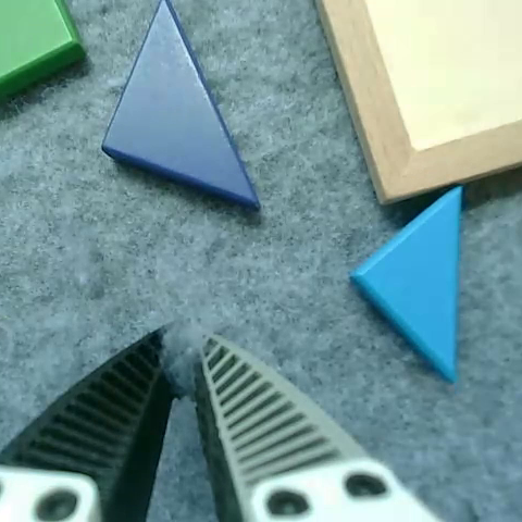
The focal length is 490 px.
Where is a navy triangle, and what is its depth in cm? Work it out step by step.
Position in the image: (176, 121)
Endpoints: (105, 151), (214, 102)
Size in the image = √((214 − 105)² + (151 − 102)²) = 120 px
Actual size ≈ 3.2 cm
Distance from the camera = focal length × actual size ÷ size in the image = 490 × 3.2 ÷ 120 = 13.1 cm
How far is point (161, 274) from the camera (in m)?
0.137
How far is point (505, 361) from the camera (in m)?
0.121
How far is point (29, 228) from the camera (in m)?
0.145
